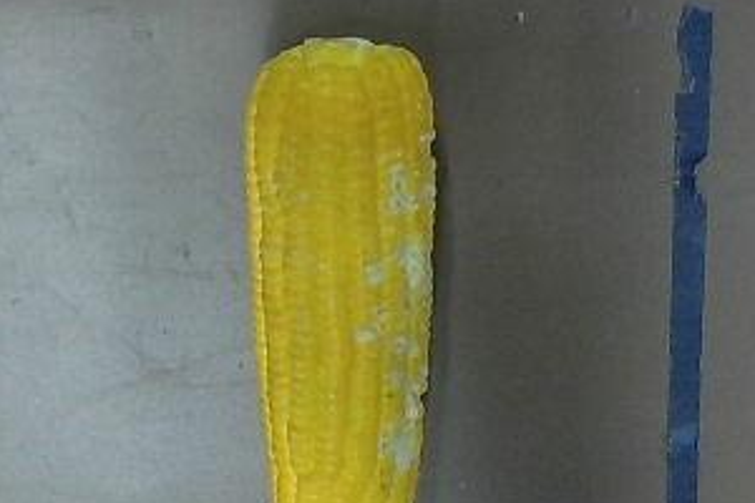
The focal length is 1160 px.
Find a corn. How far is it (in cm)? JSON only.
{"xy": [338, 116], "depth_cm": 29.3}
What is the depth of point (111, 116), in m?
0.337
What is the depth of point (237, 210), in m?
0.346
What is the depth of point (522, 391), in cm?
36.3
